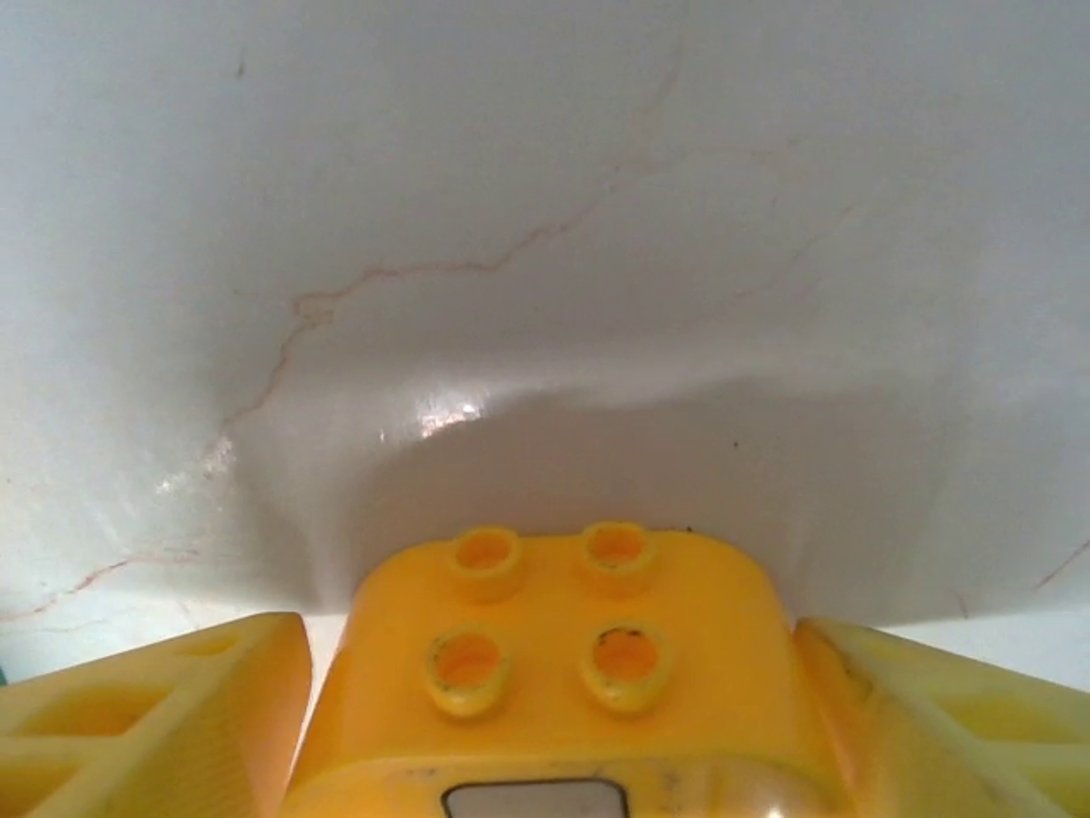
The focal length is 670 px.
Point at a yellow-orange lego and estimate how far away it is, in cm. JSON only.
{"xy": [622, 655], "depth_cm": 7.2}
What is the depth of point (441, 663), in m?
0.071
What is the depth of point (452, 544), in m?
0.086
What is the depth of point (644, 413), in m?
0.081
